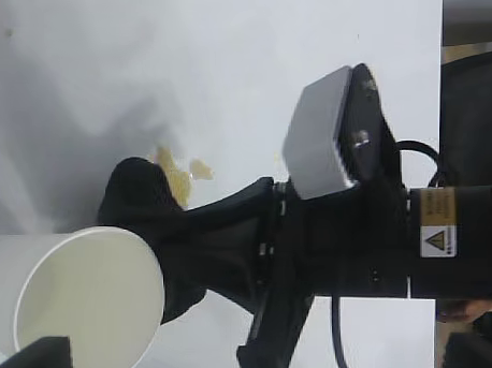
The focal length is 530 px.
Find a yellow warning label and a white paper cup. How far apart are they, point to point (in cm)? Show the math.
Yellow warning label: pixel (439, 208), depth ≈ 22.8 cm
White paper cup: pixel (88, 284), depth ≈ 27.5 cm
Offset across the image ≈ 16.9 cm
Depth offset = 27.5 - 22.8 = 4.7 cm
Straight-line distance = √(offset across the image² + depth offset²) = √(16.9² + 4.7²) = 17.5 cm
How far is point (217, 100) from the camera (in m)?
0.38
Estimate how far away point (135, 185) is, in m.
0.28
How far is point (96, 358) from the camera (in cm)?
24.5
